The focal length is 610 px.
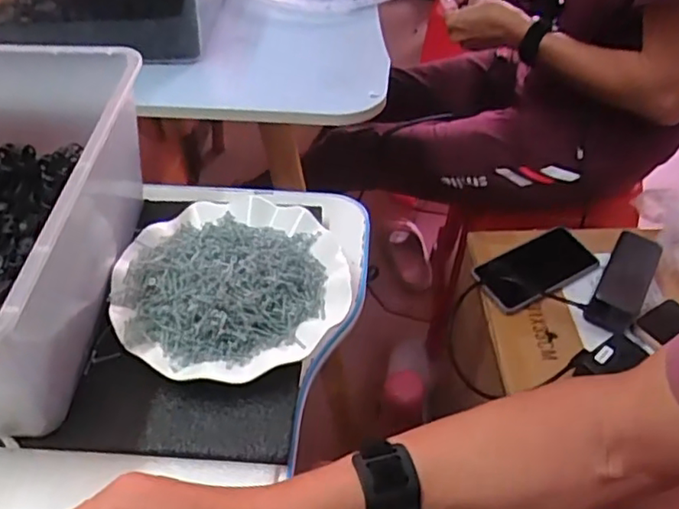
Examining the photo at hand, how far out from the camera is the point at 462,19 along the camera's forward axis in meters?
0.810

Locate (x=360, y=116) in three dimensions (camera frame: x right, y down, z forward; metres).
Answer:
(0.021, -0.135, 0.598)

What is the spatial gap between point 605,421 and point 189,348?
0.926 ft

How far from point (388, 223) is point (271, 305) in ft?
3.297

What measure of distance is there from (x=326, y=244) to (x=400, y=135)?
0.476 meters

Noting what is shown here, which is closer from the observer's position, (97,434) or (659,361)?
(659,361)

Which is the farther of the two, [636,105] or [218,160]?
[218,160]

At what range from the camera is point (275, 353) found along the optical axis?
45.2 centimetres

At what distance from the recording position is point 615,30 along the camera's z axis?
0.701 metres

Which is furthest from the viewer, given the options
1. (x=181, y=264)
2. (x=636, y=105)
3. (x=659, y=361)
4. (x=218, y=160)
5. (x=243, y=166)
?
(x=218, y=160)

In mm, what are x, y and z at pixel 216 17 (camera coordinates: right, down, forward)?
(-150, -290, 750)

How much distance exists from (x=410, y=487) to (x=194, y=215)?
11.81 inches

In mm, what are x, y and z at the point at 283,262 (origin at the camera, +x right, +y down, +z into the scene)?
(-45, 6, 487)

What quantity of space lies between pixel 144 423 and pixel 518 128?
67.3 cm

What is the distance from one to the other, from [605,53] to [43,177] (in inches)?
24.83

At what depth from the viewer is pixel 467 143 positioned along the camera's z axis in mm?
905

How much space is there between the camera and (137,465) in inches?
16.47

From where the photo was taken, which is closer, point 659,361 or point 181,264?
point 659,361

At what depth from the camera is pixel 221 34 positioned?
0.726 m

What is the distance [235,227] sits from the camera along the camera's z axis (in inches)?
20.73

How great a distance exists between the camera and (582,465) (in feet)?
1.248

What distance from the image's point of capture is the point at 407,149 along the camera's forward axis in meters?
0.925

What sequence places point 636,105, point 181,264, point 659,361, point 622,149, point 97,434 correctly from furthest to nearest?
point 622,149, point 636,105, point 181,264, point 97,434, point 659,361
